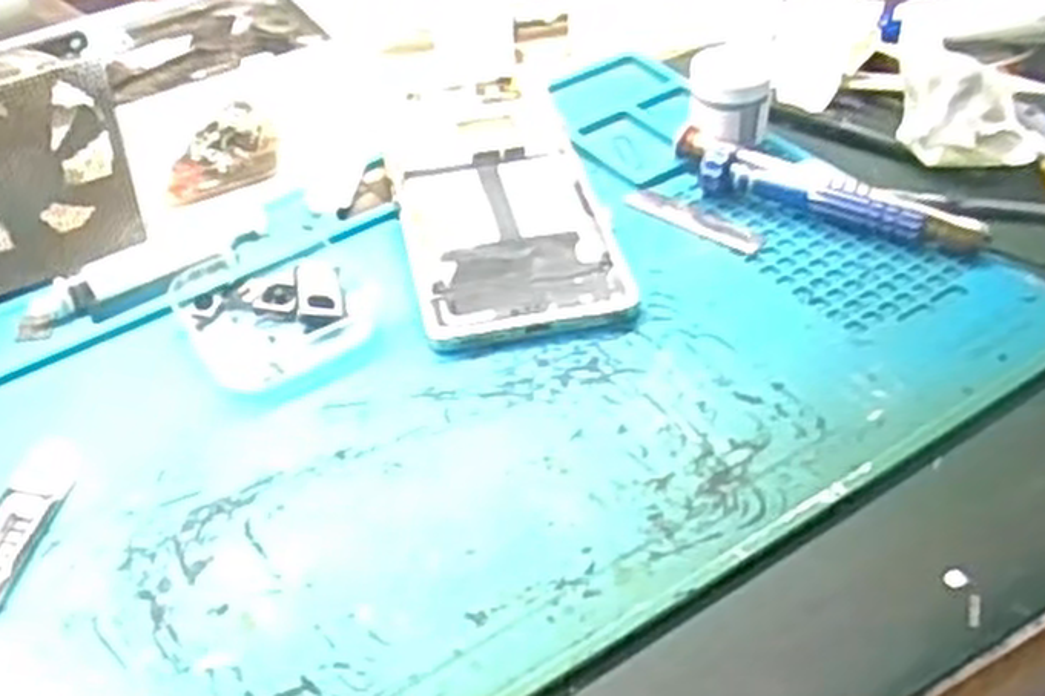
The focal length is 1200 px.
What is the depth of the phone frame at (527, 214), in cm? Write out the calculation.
Edges: (490, 84), (545, 334)
True size ~ 10.1 cm
Apparent size = sqrt((545 - 490)**2 + (334 - 84)**2) = 256 px
Distance from the camera = focal length * true size / apparent size = 1200 * 10.1 / 256 = 47.3 cm
